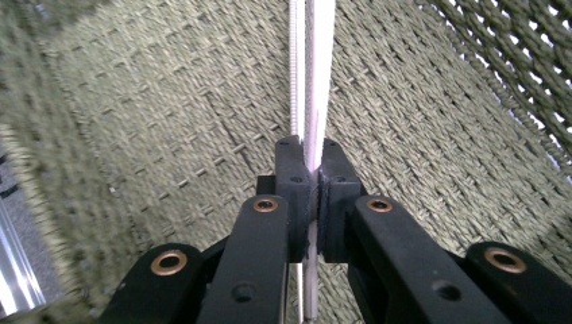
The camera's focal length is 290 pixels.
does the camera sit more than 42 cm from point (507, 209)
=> No.
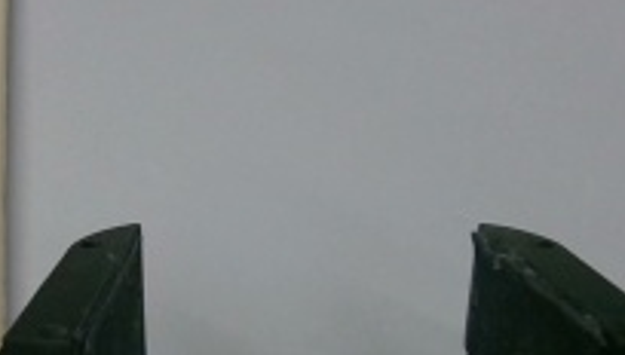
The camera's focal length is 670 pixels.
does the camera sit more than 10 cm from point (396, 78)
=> Yes.
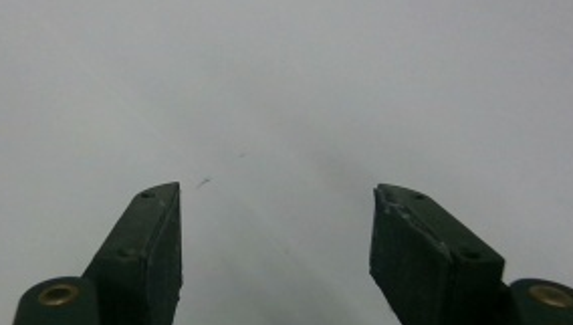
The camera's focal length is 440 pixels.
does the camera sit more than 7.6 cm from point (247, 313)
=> Yes.
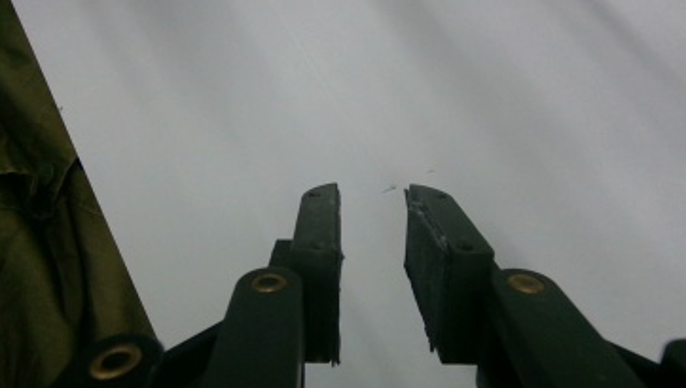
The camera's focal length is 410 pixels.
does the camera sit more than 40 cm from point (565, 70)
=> No.
